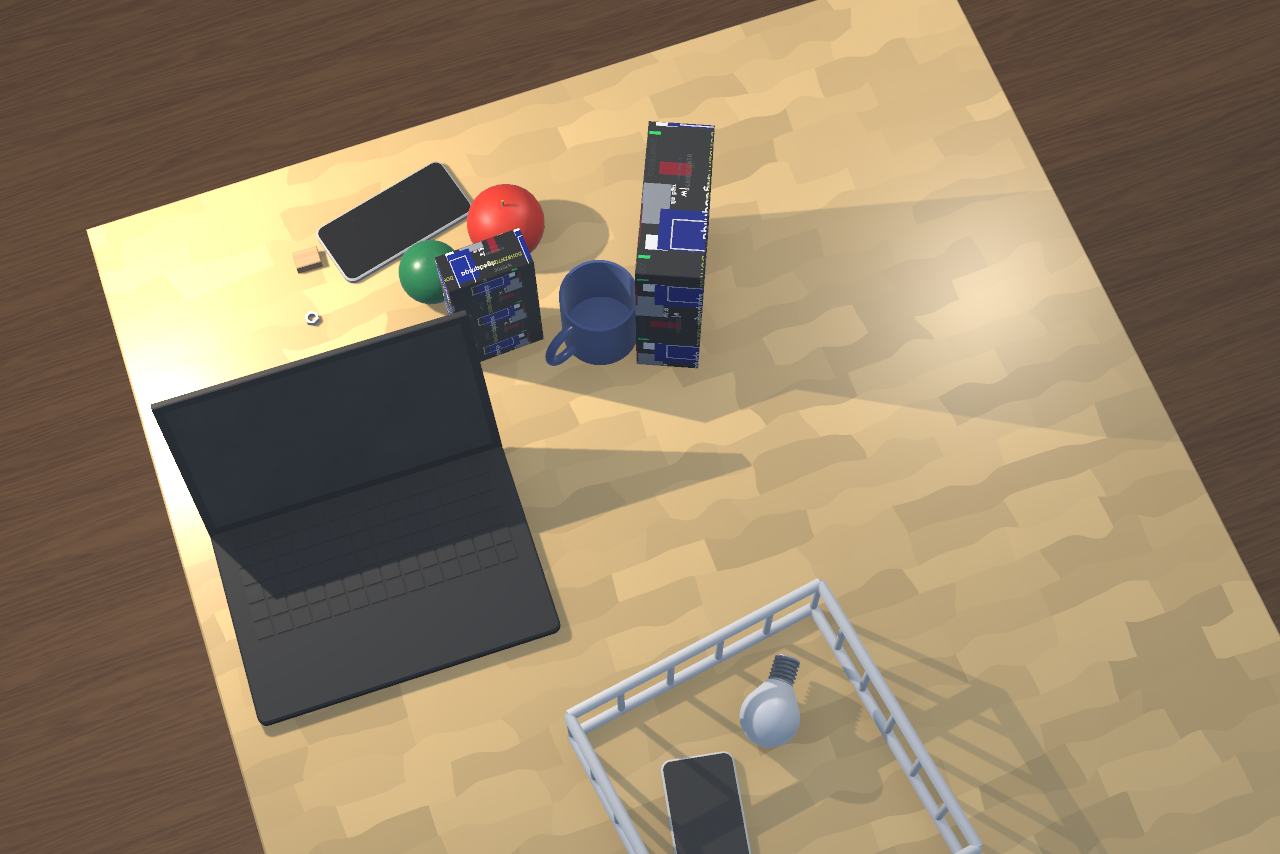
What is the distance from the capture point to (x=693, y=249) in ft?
5.721

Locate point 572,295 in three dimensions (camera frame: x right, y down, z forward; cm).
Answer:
(-6.9, -13.5, 192.0)

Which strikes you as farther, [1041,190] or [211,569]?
[1041,190]

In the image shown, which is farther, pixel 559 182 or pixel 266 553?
pixel 559 182

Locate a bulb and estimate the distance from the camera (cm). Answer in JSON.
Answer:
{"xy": [773, 706], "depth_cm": 173.7}

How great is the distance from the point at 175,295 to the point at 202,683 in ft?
2.758

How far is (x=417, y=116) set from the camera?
2.967 metres

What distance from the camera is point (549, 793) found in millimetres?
1765

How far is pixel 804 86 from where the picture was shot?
205.2cm

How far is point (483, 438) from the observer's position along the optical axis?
1.867 m

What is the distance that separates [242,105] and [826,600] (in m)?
1.623

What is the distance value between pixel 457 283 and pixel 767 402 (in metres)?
0.354

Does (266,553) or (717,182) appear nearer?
(266,553)

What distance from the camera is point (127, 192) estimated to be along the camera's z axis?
2.919 m

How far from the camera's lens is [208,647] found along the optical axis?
1.820m

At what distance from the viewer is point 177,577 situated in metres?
2.684

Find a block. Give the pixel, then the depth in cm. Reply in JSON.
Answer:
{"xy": [307, 259], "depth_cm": 196.2}

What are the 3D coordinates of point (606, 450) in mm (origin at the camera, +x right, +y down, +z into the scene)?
(-34, 24, 1894)

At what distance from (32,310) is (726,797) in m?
1.573
